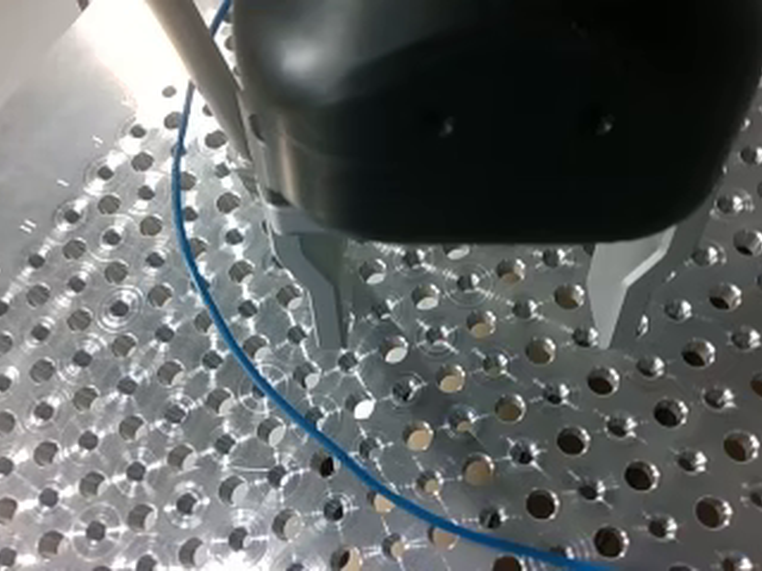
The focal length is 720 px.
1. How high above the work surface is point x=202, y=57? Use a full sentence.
Point x=202, y=57 is 6.2cm above the work surface.
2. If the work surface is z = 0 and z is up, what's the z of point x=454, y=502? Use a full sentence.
Measured up from the work surface, point x=454, y=502 is at 0.0cm.
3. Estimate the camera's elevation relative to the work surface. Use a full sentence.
The camera is 21.1cm above the work surface.
